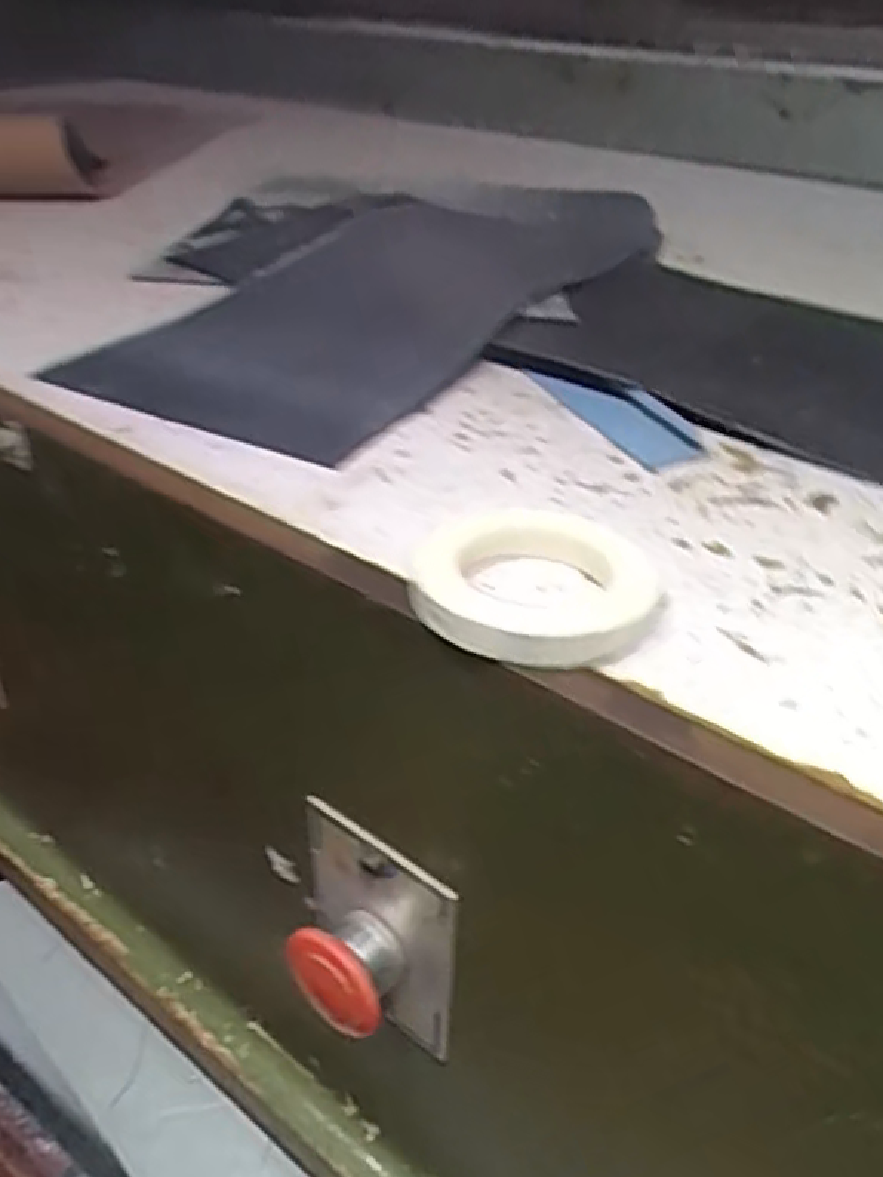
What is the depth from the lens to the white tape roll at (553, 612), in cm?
24.6
